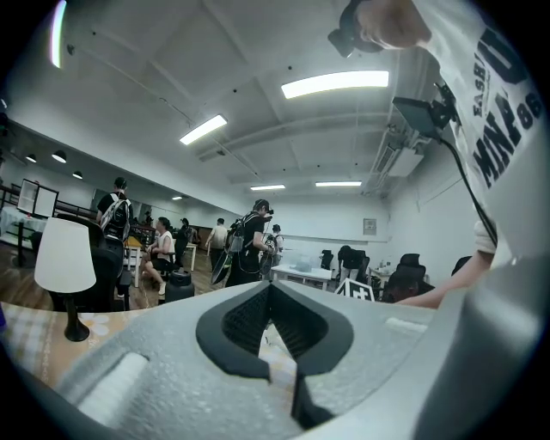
What's the depth of the point at (198, 146) in this frame? Tell me briefly.
Estimated at 314 centimeters.
How far off is the point at (231, 110) from the point at (338, 198)? Tell me briefly.
Just about 416 centimeters.
If I'm looking through this camera, how far away is the point at (322, 233)? Tell me briefly.
Its depth is about 437 centimeters.
If you measured from the camera, would the point at (338, 198) or the point at (321, 175) be closer? Tell me briefly.
I'd say the point at (321, 175).
